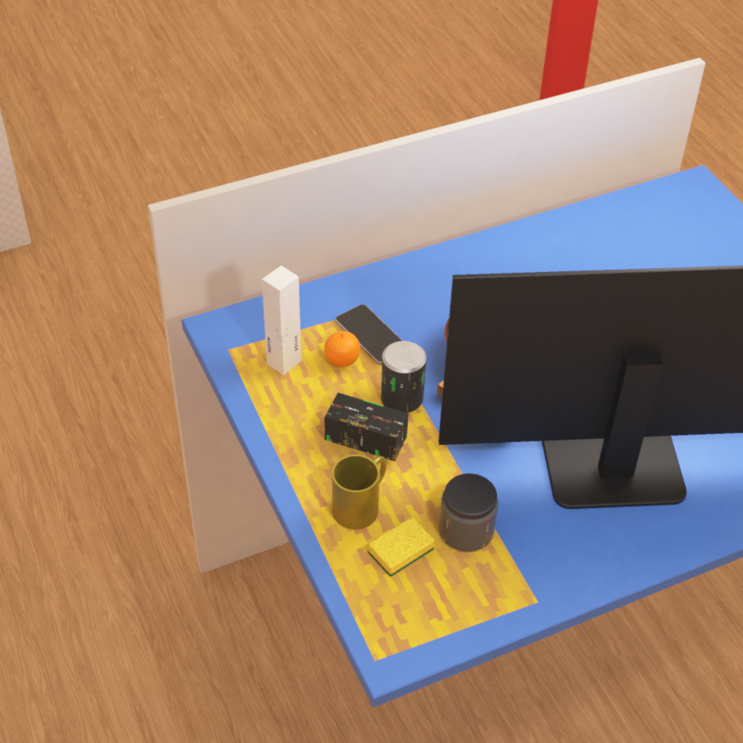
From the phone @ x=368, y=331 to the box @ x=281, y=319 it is 0.22 m.
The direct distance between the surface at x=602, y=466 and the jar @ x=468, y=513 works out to 0.28 m.
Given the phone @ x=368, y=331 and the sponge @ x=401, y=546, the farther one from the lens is the phone.
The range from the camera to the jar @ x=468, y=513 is 1.97 m.
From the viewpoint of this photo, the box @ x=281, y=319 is 2.20 m away.
